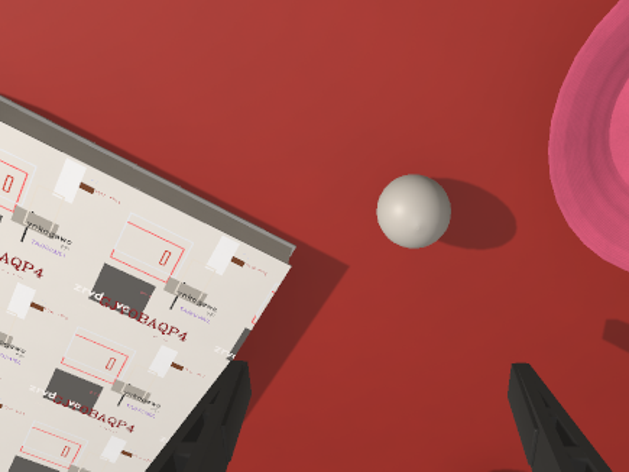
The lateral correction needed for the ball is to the right.
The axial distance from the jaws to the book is 97 mm.
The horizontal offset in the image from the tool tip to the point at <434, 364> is 34 mm right.
